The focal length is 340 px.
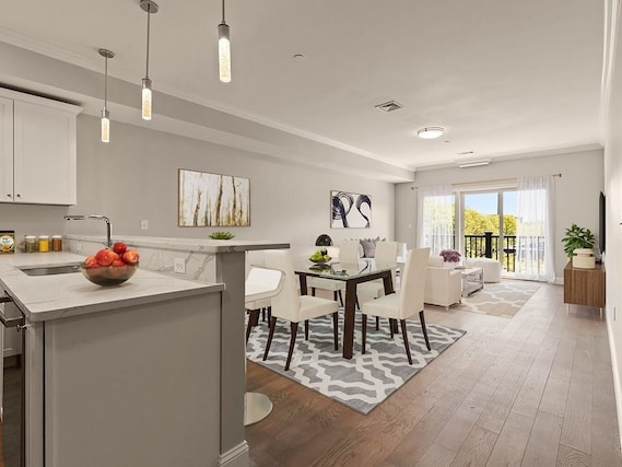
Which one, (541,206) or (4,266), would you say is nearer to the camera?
(4,266)

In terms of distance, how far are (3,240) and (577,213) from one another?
328 inches

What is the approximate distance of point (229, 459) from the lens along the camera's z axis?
1.51 metres

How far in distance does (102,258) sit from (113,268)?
2.2 inches

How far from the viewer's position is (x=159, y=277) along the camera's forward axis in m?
1.64

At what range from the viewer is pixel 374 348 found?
3150 millimetres

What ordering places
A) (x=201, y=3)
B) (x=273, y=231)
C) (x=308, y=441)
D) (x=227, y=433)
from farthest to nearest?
1. (x=273, y=231)
2. (x=201, y=3)
3. (x=308, y=441)
4. (x=227, y=433)

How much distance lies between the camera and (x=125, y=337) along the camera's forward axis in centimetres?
122

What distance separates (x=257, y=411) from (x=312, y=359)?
87cm

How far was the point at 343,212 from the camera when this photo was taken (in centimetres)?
713

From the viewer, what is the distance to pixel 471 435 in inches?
73.5

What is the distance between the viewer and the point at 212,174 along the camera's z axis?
185 inches

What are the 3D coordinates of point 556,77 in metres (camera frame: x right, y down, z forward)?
(2.43, -1.54, 3.43)

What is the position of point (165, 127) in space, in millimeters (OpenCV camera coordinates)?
(-1694, -1234, 3969)

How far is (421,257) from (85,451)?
2.55m

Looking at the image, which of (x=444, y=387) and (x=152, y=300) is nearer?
(x=152, y=300)

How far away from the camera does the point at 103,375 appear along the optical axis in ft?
3.79

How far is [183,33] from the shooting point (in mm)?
2593

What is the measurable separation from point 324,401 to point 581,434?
1.41m

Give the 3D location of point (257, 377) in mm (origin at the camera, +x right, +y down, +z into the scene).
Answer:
(-403, 1081, 2567)

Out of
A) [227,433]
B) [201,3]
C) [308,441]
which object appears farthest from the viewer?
[201,3]

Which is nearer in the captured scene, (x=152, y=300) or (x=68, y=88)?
(x=152, y=300)

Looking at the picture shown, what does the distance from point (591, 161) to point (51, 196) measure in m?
8.07
